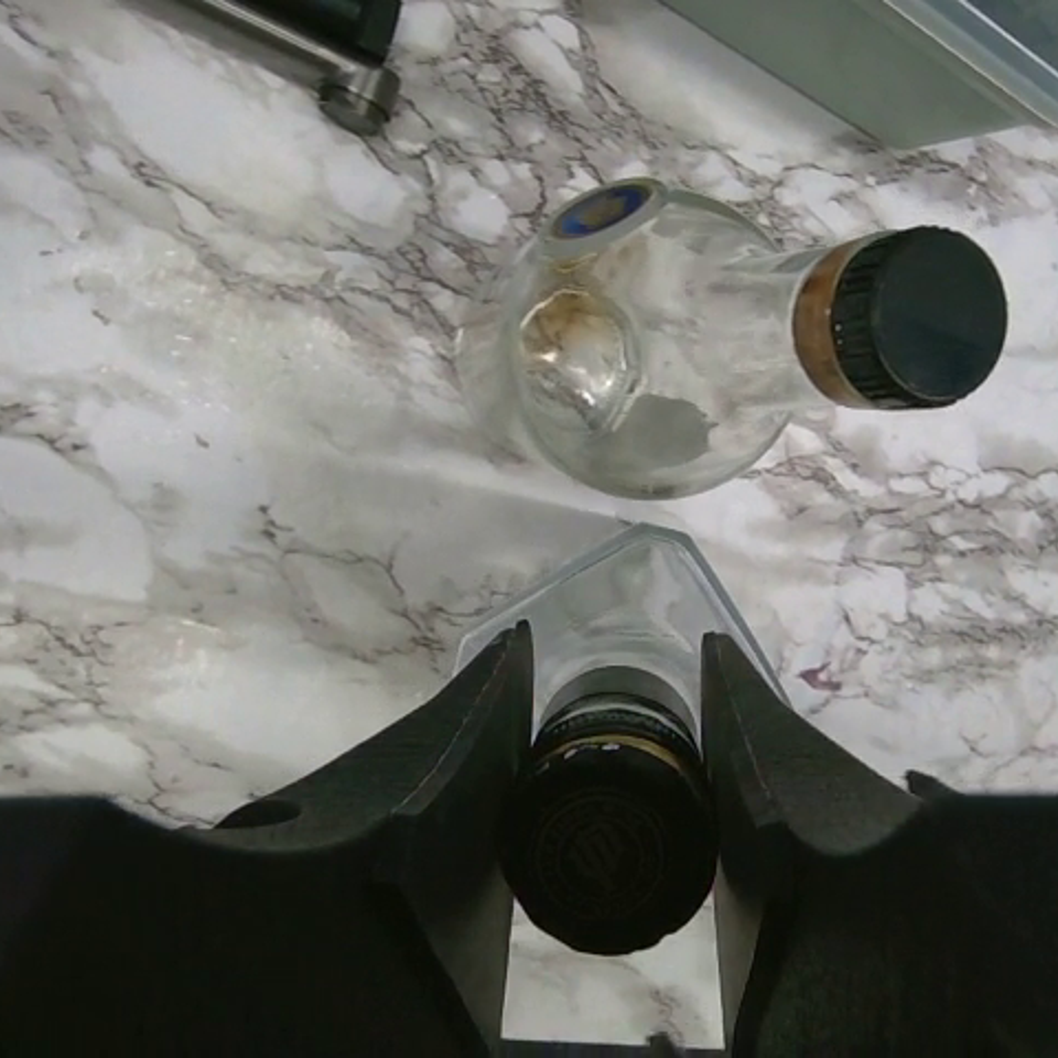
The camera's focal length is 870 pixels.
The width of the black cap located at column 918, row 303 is 29 mm.
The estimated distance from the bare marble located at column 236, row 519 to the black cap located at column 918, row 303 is 289 mm.
